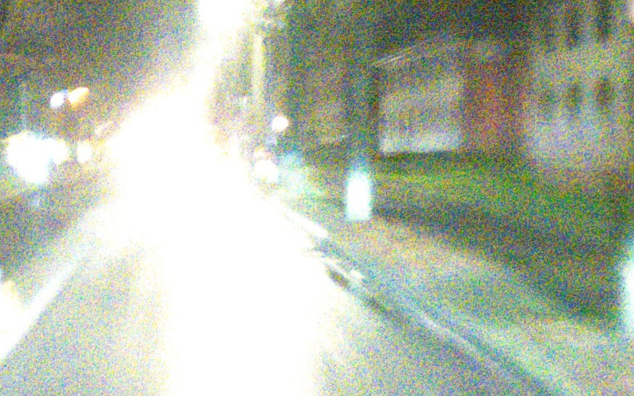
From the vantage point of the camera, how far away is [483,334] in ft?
28.3

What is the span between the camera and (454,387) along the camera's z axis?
6998 millimetres

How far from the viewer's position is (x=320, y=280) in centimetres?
1194

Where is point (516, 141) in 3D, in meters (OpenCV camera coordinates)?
(9.20, -2.53, 52.16)

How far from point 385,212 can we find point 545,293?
858 cm

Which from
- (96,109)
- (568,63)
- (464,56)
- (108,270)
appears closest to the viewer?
(108,270)

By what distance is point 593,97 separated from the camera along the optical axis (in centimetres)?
4213

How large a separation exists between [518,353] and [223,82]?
58316mm

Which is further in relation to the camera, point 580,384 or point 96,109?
point 96,109

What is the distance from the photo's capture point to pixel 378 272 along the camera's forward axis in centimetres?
1264

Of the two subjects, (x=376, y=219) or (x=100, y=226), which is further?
(x=100, y=226)

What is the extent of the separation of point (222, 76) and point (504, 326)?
2272 inches

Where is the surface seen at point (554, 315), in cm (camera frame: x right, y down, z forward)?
(178, 84, 858)

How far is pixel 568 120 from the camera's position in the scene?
45.1 m

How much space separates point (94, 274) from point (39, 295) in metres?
1.44

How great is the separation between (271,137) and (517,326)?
86.4 feet

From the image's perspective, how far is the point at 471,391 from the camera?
22.8 ft

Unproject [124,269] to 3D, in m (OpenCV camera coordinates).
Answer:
(-2.13, 0.77, 12.18)

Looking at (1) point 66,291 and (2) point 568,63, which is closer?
(1) point 66,291

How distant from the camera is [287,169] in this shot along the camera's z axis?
94.4 feet

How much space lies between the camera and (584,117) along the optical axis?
4321cm

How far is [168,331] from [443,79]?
190 ft

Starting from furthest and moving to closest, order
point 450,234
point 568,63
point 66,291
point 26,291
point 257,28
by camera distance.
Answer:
point 568,63 → point 257,28 → point 450,234 → point 66,291 → point 26,291
